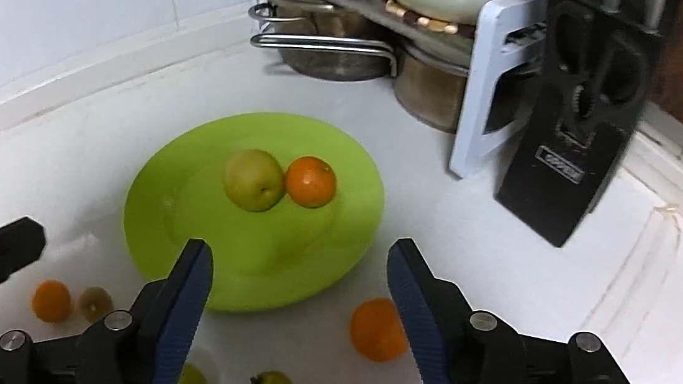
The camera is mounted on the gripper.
Which way should the wrist shift in the image, left or right, to go from hovering above the black knife block located at column 587, row 114 to hovering above the green apple?
Answer:
left
Suppose another picture is butted against this photo's right edge. Is the green plate located at column 182, row 200 nearer that shared border than the opposite edge?
Answer:
no
Does the green plate located at column 182, row 200 need a smaller clear spot on the shelf than the orange located at column 310, row 180 before the robot sets it down?
Answer:
no
In photo terms, if a rope tied to the black knife block located at column 587, row 114 is pulled leftwards, does the black knife block located at column 587, row 114 move away from the centre or toward the centre?
Answer:
toward the centre
Is it false that the green plate located at column 182, row 200 is smaller than the orange located at column 310, row 180 in real life?
Answer:
yes
Taking the top-left corner as the origin, which would have the minimum y pixel coordinate, the green apple or the black knife block located at column 587, row 114?
Answer:
the black knife block
